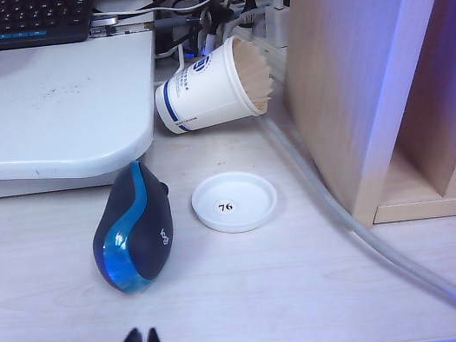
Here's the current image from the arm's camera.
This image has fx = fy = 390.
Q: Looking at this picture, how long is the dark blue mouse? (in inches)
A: around 3.2 inches
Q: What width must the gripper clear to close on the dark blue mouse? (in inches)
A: around 1.8 inches
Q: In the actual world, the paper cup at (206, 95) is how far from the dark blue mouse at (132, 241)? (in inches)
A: around 6.8 inches
